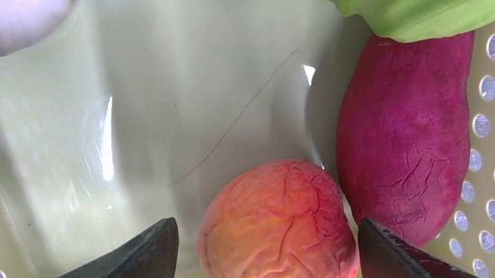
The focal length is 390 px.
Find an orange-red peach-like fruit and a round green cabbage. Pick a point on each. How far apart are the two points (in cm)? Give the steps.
Orange-red peach-like fruit: pixel (278, 256), depth ≈ 13.1 cm
Round green cabbage: pixel (421, 0), depth ≈ 7.9 cm
Offset in the image plane ≈ 7.0 cm
Depth offset = 13.1 − 7.9 = 5.2 cm
Total distance = √(offset in the image plane² + depth offset²) = √(7.0² + 5.2²) = 8.7 cm
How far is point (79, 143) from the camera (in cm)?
15.5
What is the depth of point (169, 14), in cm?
14.1
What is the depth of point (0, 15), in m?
0.111
